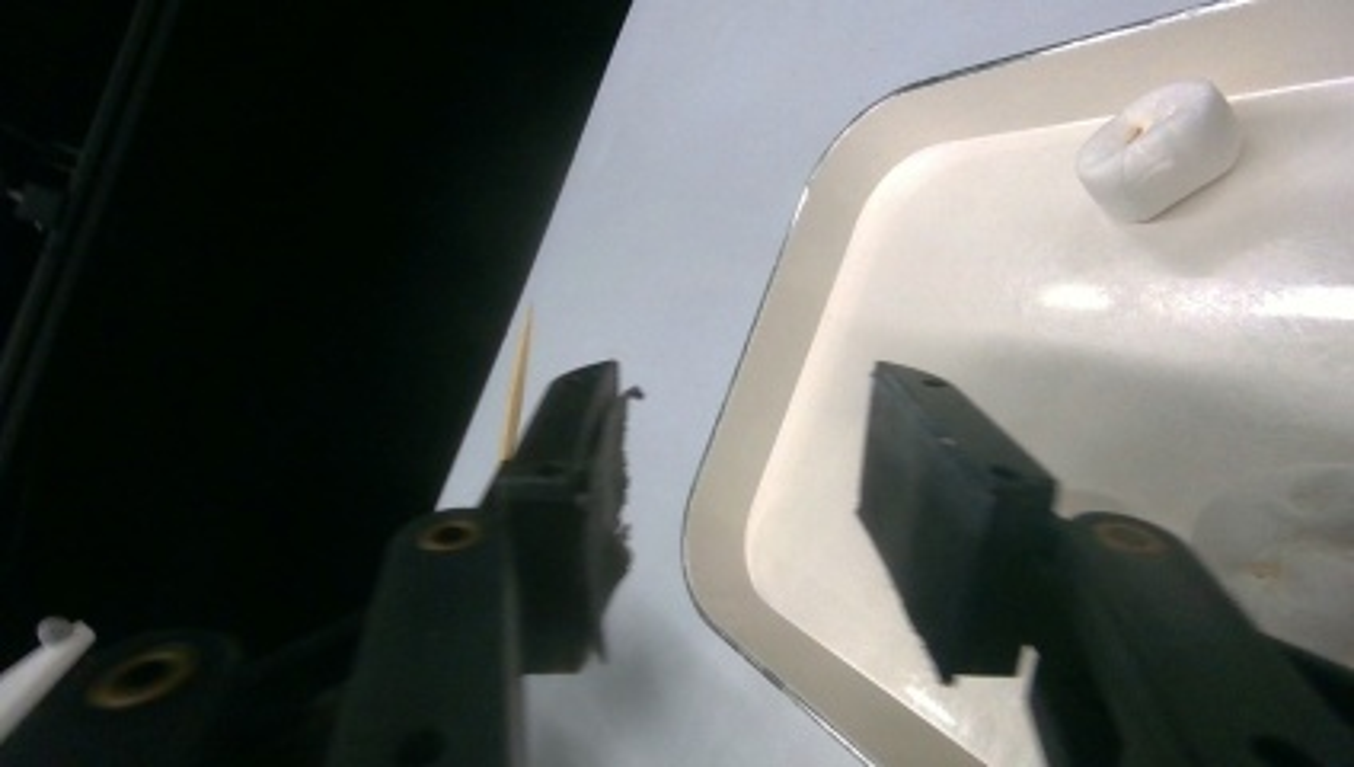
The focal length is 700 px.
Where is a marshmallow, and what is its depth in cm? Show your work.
Pixel: (1160, 148)
Edge pixels: (1130, 103), (1187, 192)
Span in pixels = √((1187 - 1130)² + (192 - 103)²) = 106 px
Actual span ≈ 2.0 cm
Depth = focal length × actual span / span in pixels = 700 × 2.0 / 106 = 13.2 cm
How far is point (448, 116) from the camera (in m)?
1.007
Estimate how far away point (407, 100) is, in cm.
98.0
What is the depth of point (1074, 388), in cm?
13.8
